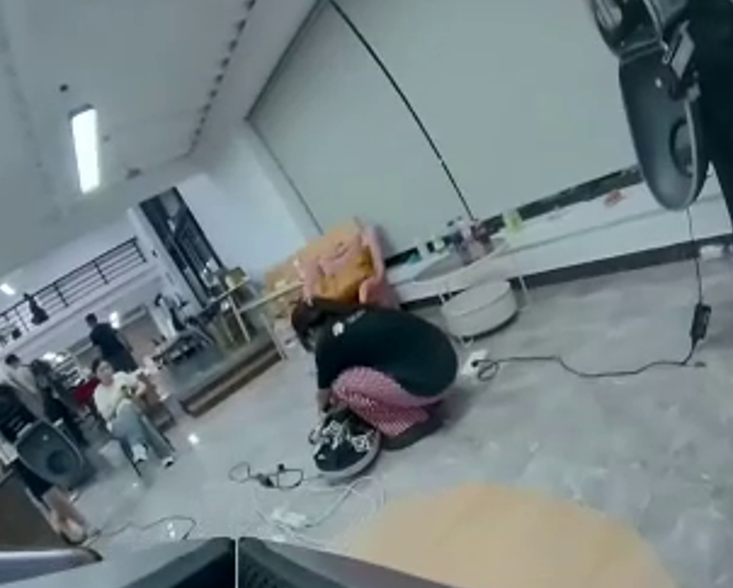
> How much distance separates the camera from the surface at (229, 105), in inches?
I'd say 150.6 in.
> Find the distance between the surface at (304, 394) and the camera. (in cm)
Its depth is about 280.3 cm.
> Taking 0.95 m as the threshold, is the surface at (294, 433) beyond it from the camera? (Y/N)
Y
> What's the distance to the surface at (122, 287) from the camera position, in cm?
Around 505.1 cm.
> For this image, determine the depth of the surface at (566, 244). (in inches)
The depth is 94.4 in.
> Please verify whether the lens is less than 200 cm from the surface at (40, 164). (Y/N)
N
